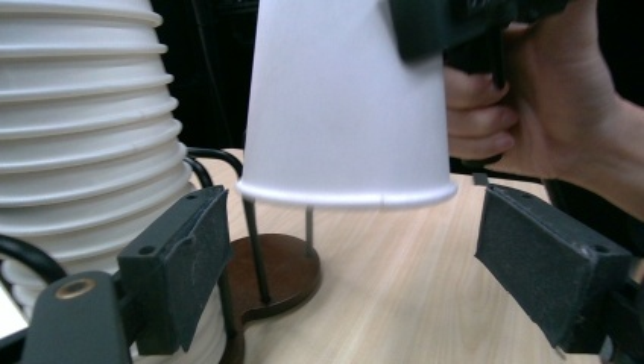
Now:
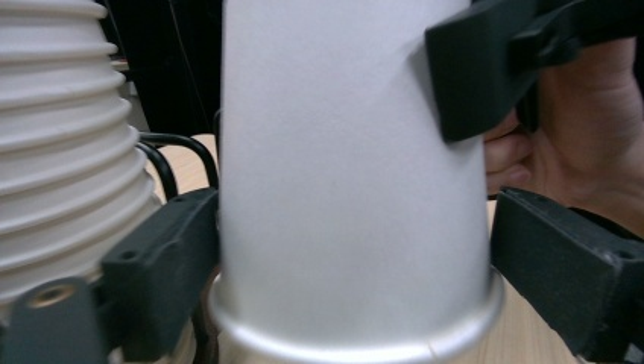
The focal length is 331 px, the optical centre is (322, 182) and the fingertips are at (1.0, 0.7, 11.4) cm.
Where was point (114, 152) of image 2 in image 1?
[168, 164]
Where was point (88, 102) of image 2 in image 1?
[153, 123]
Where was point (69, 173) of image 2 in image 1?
[135, 181]
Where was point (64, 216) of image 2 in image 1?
[129, 216]
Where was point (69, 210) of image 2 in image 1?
[133, 211]
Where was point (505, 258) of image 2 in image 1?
[491, 254]
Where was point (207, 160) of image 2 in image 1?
[238, 168]
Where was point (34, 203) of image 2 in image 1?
[108, 205]
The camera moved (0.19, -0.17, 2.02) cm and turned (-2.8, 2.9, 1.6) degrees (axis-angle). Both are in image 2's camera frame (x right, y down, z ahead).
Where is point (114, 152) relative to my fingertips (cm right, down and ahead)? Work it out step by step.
In image 1: (168, 164)
Lens distortion: small
With the camera's turn undone = (168, 164) rotated by (2.8, -2.9, -1.6) degrees = (146, 152)
Parallax in x = 146 - 114 = 32 px
Pixels from centre = 146 - 322 = -176 px
Depth = (focal length * move right - pixels from centre * move ahead) / parallax = (331 * 0.19 - (-176) * 2.02) / 32 = (62.89 - (-355.52)) / 32 = 418.41 / 32 = 13.1 cm
Right of the camera = (x - centre x) * depth / focal length = (114 - 322) * 13.1 / 331 = -8.2 cm
Down from the camera = (y - centre y) * depth / focal length = (152 - 182) * 13.1 / 331 = -1.2 cm
Offset = (right, down, depth) - fingertips = (-8.2, -1.2, 13.1) - (1.0, 0.7, 11.4) = (-9.2, -1.9, 1.7) cm
Would the fingertips close on that exact spot? no
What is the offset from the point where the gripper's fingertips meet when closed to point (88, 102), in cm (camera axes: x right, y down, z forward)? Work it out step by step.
In image 1: (153, 123)
Lens distortion: small
With the camera's turn undone = (153, 123) rotated by (2.8, -2.9, -1.6) degrees = (128, 109)
Parallax in x = 128 - 88 = 40 px
Pixels from centre = 128 - 322 = -194 px
Depth = (focal length * move right - pixels from centre * move ahead) / parallax = (331 * 0.19 - (-194) * 2.02) / 40 = (62.89 - (-391.88)) / 40 = 454.77 / 40 = 11.4 cm
Right of the camera = (x - centre x) * depth / focal length = (88 - 322) * 11.4 / 331 = -8.1 cm
Down from the camera = (y - centre y) * depth / focal length = (102 - 182) * 11.4 / 331 = -2.8 cm
Offset = (right, down, depth) - fingertips = (-8.1, -2.8, 11.4) - (1.0, 0.7, 11.4) = (-9.1, -3.5, 0.0) cm
Would the fingertips close on that exact spot? no
